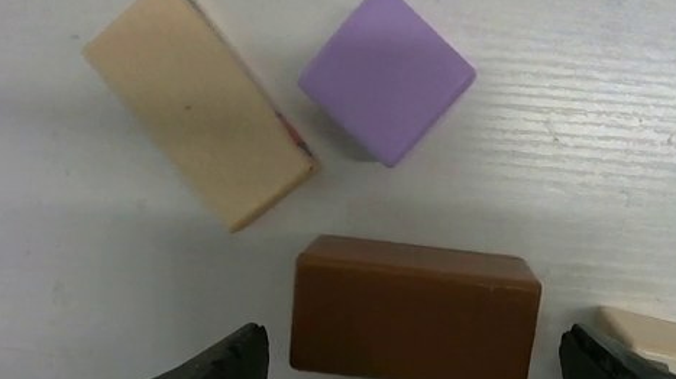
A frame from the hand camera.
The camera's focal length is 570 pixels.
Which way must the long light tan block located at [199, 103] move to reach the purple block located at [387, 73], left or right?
Right.
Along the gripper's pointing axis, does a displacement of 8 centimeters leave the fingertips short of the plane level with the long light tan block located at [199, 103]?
No.
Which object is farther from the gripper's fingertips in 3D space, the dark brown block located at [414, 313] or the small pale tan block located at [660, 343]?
The small pale tan block.
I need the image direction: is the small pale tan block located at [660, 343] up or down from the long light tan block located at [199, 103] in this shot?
Down.
